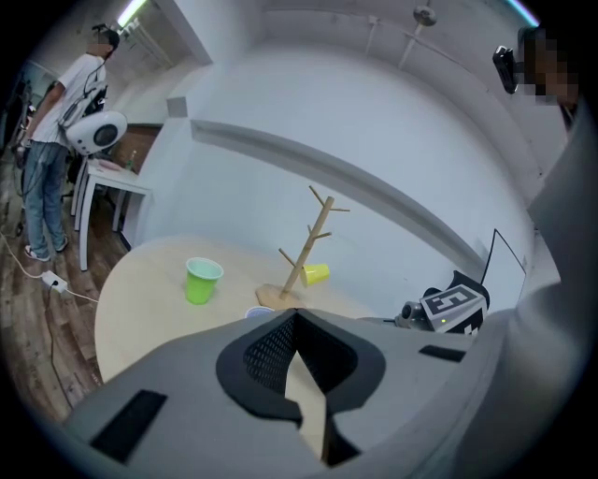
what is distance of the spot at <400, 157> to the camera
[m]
0.759 m.
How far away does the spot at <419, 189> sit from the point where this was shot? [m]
0.753 m.
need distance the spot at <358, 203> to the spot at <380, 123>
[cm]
62.8 cm.
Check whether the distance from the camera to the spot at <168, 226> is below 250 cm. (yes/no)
Yes.
